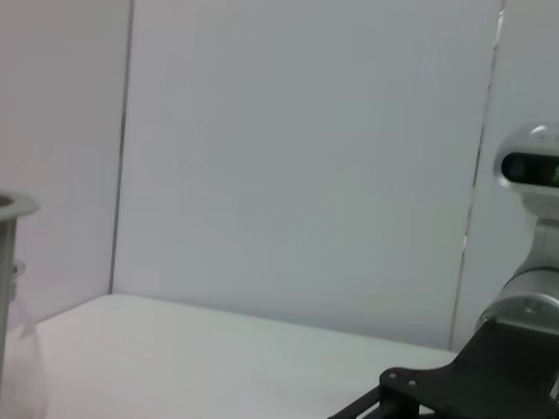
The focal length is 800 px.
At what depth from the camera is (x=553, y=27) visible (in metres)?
0.79

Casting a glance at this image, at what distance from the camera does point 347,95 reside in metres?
0.85

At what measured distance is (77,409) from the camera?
61.0 cm

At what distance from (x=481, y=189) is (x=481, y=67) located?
12.5 cm

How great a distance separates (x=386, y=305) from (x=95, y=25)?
0.42 metres

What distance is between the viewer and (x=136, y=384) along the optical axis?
0.67 meters

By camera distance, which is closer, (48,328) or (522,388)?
(522,388)

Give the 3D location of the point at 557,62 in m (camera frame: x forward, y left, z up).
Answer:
(0.795, -0.275, 0.146)

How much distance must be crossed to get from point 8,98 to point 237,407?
0.33m

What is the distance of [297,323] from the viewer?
899mm

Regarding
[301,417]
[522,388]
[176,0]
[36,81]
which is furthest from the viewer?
[176,0]

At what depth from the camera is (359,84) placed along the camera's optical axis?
2.778 feet

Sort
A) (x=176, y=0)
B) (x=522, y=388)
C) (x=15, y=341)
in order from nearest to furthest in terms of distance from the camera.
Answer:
(x=522, y=388) < (x=15, y=341) < (x=176, y=0)

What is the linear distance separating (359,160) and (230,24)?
20.0 centimetres

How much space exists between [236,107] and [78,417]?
399 mm

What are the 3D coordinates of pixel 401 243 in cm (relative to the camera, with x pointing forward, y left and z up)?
(86.2, -13.2, -3.6)

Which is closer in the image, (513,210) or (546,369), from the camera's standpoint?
(546,369)

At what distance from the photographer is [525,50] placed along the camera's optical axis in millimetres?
800

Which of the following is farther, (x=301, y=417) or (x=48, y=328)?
(x=48, y=328)

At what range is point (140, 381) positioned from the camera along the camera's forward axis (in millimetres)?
678

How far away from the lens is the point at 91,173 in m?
0.86

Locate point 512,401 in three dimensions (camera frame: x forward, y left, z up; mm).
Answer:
(326, -96, -79)

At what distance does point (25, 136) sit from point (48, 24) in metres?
0.10
